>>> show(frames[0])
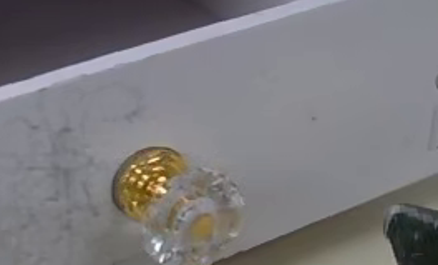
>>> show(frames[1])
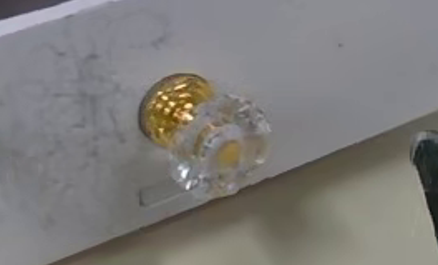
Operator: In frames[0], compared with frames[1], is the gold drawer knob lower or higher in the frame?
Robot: Lower.
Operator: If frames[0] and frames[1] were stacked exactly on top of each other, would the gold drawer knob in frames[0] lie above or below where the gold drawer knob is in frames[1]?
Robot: Below.
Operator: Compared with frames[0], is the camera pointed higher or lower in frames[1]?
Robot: Lower.
